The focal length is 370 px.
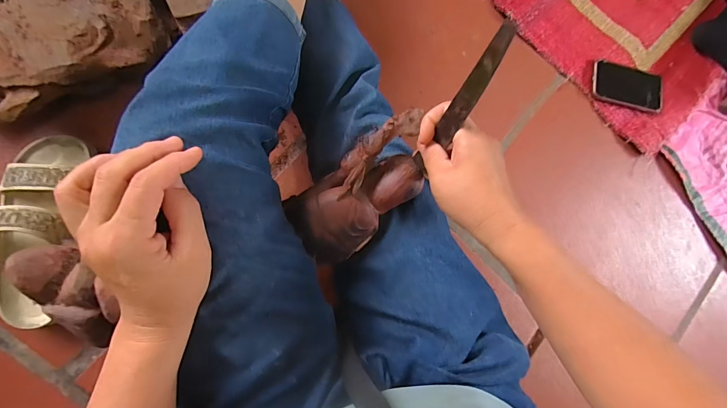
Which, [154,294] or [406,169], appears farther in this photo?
[406,169]

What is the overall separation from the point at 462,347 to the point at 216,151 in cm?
30.0

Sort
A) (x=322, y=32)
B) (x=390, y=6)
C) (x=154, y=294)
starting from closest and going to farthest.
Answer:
1. (x=154, y=294)
2. (x=322, y=32)
3. (x=390, y=6)

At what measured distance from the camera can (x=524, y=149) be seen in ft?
2.12

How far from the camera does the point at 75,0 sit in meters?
0.41

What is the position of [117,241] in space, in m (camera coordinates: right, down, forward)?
(-0.146, 0.022, 0.217)

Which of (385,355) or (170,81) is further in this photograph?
(385,355)

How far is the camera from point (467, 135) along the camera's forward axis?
0.982 ft

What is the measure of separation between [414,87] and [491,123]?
15.3 cm

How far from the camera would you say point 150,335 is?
0.25 m

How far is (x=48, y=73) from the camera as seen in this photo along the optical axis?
398 mm

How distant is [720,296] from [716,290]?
1.3 centimetres

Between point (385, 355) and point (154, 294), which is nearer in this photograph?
point (154, 294)

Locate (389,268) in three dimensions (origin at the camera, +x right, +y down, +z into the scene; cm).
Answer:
(2.9, 7.1, 40.1)

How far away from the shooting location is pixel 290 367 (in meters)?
0.32

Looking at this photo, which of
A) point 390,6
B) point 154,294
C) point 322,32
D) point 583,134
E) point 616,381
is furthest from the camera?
point 583,134

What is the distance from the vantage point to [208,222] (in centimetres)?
25.8

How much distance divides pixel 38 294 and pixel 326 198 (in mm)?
309

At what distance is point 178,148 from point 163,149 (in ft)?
0.04

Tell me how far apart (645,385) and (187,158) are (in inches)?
13.87

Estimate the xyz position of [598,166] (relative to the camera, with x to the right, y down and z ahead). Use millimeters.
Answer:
(436, -69, 678)

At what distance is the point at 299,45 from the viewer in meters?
0.40

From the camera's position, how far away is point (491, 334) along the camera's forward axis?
15.69 inches
